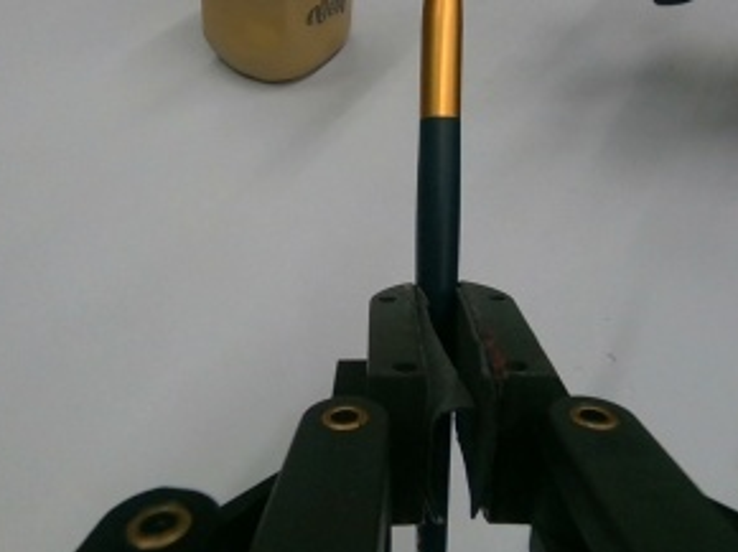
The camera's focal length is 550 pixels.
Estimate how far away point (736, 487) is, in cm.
19.0
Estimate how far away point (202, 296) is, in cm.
22.5
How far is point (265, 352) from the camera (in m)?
0.212
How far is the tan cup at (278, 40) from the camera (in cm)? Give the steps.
True size ≈ 7.4 cm
Edge pixels: (209, 40), (344, 40)
Size in the image = 344 − 209 = 135 px
Depth = focal length × true size / size in the image = 550 × 7.4 / 135 = 30.1 cm
